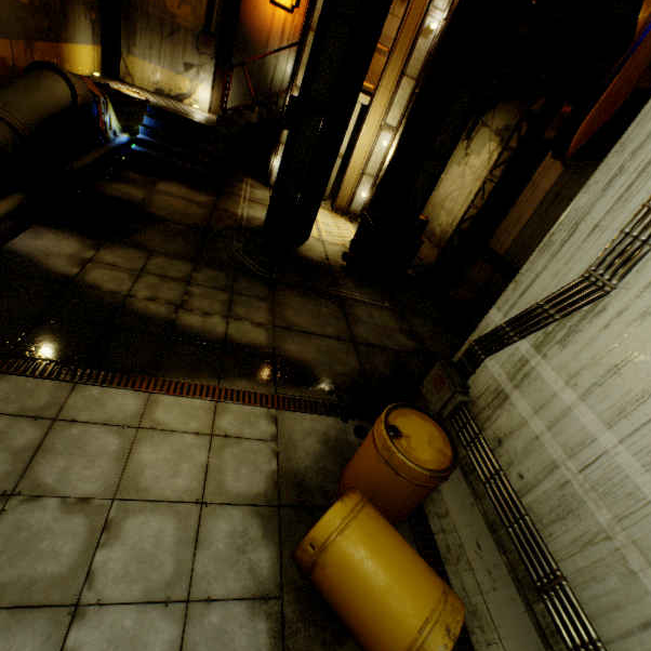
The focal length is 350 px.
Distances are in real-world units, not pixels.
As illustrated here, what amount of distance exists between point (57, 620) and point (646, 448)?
14.2ft

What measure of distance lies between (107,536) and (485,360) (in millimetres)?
4151

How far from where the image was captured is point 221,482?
11.4ft

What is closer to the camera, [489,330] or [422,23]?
[489,330]

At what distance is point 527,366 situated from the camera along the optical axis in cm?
364

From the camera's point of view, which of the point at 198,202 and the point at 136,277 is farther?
the point at 198,202

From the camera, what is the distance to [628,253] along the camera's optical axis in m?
2.93

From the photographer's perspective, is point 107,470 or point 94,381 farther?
point 94,381

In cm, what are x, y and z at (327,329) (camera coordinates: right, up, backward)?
(2, -7, -633)

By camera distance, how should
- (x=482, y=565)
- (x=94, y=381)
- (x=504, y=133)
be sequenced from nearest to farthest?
1. (x=482, y=565)
2. (x=94, y=381)
3. (x=504, y=133)

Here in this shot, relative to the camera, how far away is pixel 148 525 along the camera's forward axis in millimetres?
2956

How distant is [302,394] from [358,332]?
2198mm

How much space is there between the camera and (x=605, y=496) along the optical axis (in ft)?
9.05

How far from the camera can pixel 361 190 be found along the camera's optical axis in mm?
12550

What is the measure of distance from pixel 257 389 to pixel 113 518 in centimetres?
207

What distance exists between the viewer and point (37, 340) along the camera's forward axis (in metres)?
3.99

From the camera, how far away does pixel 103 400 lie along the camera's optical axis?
3.70 metres

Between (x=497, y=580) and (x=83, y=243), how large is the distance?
7.32 metres

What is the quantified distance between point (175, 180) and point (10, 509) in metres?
8.91

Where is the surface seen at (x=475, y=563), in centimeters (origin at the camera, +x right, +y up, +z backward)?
(154, -247, -361)

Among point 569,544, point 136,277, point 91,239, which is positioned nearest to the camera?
point 569,544

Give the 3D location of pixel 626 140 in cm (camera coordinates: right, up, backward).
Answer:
(271, 167, -316)

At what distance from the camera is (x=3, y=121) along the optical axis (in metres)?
5.64
